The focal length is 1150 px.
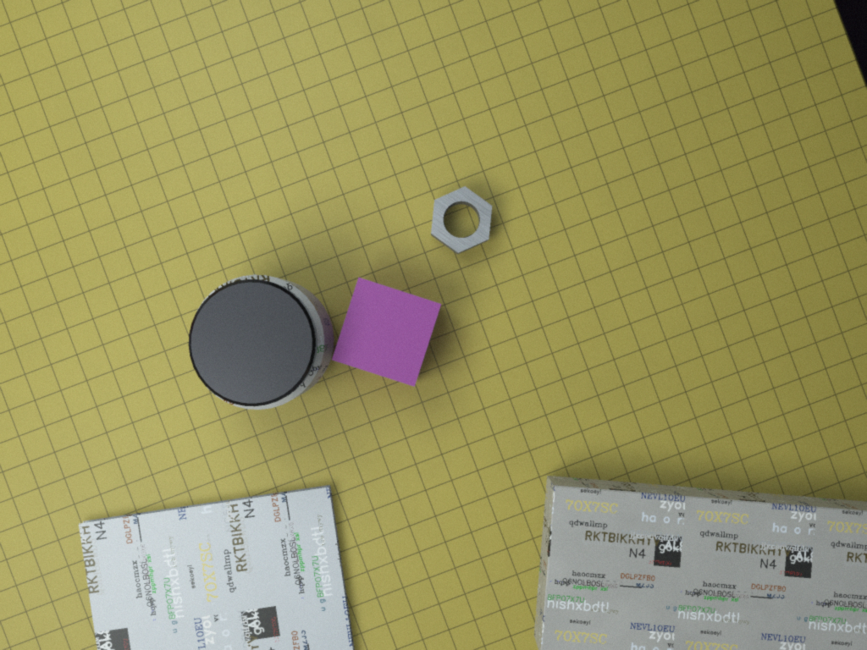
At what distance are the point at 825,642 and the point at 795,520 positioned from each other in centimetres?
8.1

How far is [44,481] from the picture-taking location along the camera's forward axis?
0.78 m

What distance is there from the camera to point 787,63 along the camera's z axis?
2.565ft

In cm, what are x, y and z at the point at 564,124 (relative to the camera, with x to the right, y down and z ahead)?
(8.9, -13.6, 78.2)

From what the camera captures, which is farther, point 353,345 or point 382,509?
point 382,509

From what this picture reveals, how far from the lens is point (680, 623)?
28.98 inches

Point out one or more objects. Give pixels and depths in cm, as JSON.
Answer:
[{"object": "nut", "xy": [473, 203], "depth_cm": 76.2}]

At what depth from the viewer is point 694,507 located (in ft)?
2.41

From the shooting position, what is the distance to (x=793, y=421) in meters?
0.78

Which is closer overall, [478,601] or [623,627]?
[623,627]

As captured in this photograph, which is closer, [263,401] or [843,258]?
[263,401]

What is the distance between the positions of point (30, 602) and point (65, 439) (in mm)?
113

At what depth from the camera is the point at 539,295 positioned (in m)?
0.78

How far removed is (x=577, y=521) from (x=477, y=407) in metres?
0.10

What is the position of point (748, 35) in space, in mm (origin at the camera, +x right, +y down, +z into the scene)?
(215, -197, 782)

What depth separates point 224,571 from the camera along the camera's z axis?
773 millimetres

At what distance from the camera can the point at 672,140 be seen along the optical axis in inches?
30.79

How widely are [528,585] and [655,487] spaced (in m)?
0.11
